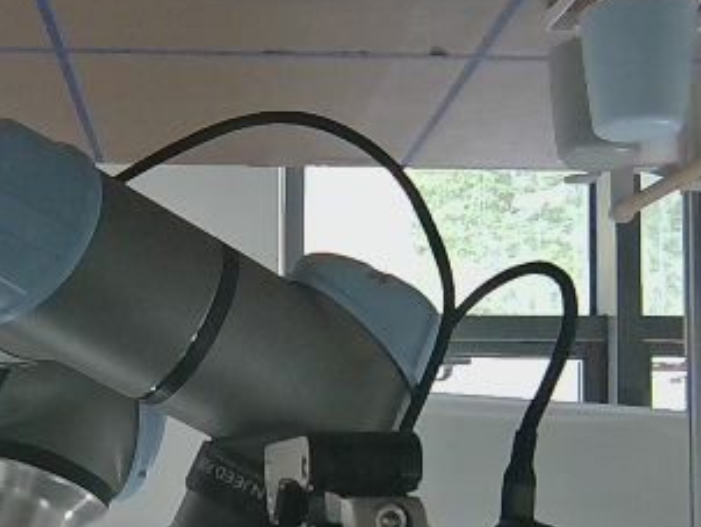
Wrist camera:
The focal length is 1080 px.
Operator: What's the z-distance of the spot at pixel (203, 525) from the camera?
A) 23 cm
B) 40 cm
Robot: B
Operator: What's the camera depth reading for the spot at pixel (49, 38)?
A) 435 cm
B) 266 cm
C) 99 cm
D) 162 cm
Robot: C
Operator: In three-dimensional space, how far apart are the spot at pixel (29, 56) and the spot at pixel (49, 38)?
A) 6 cm
B) 9 cm
C) 3 cm
Robot: A
Operator: Between the spot at pixel (45, 289) and the spot at pixel (477, 68), which is nearer the lens?
A) the spot at pixel (477, 68)
B) the spot at pixel (45, 289)
Robot: B
Operator: Is the spot at pixel (29, 56) farther from the camera than the spot at pixel (142, 237)?
A) No
B) Yes
Robot: B
Operator: camera to the spot at pixel (237, 344) distance pls
A) 75 cm
B) 43 cm
Robot: B
Operator: What's the as-the-crow-flies distance from the spot at pixel (45, 289) to the spot at pixel (142, 237)?
A) 4 cm
B) 10 cm
Robot: A
